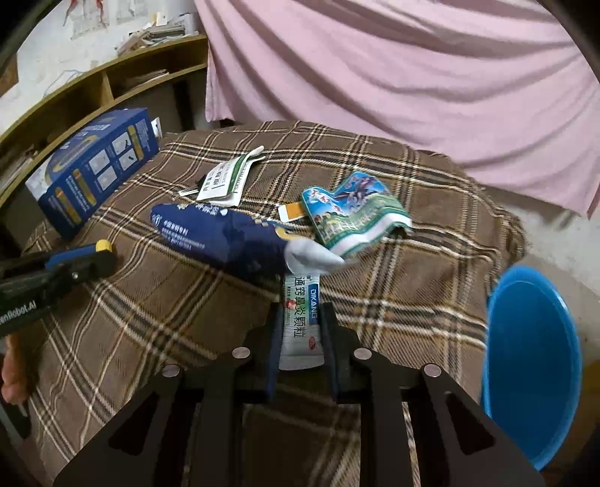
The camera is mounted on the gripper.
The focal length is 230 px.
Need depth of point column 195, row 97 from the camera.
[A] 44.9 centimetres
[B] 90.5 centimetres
[B]
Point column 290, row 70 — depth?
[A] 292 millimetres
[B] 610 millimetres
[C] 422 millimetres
[B]
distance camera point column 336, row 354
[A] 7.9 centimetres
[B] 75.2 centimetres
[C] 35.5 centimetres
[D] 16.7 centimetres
[A]
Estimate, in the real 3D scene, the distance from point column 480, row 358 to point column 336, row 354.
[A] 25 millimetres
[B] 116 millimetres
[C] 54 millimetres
[B]
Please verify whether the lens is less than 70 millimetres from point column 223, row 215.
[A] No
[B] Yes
[A]
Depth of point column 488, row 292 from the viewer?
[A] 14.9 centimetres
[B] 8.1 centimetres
[A]
